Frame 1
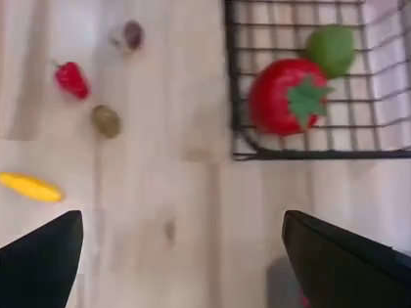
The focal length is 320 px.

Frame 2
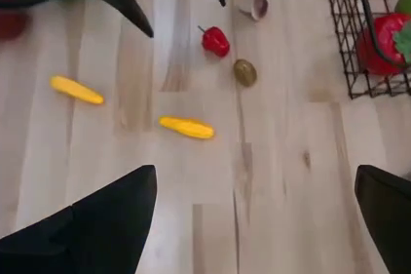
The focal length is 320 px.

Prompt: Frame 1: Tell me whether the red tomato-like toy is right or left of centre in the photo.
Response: right

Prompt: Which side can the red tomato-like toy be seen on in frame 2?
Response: right

